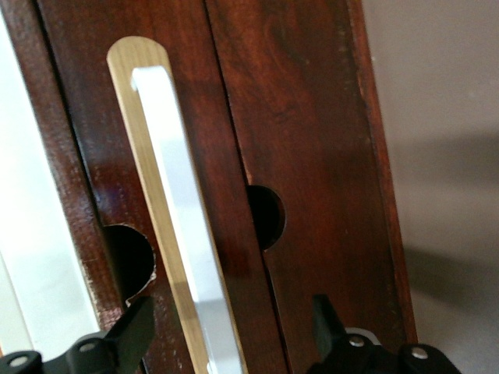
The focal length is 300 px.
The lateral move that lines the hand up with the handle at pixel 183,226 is 1.9 centimeters to the left.
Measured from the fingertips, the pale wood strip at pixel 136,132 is 9.5 centimeters away.
